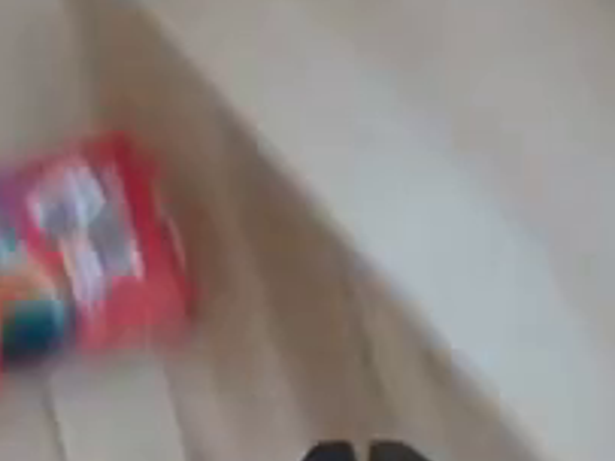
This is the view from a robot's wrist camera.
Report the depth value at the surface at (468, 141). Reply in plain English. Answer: The surface at (468, 141) appears at a camera distance of 0.25 m.
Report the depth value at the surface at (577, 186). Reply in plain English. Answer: The surface at (577, 186) appears at a camera distance of 0.25 m.
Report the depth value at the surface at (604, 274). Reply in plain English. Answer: The surface at (604, 274) appears at a camera distance of 0.25 m.
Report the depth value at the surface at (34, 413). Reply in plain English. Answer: The surface at (34, 413) appears at a camera distance of 0.36 m.
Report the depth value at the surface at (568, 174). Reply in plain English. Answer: The surface at (568, 174) appears at a camera distance of 0.25 m.
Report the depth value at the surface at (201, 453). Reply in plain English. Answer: The surface at (201, 453) appears at a camera distance of 0.36 m.
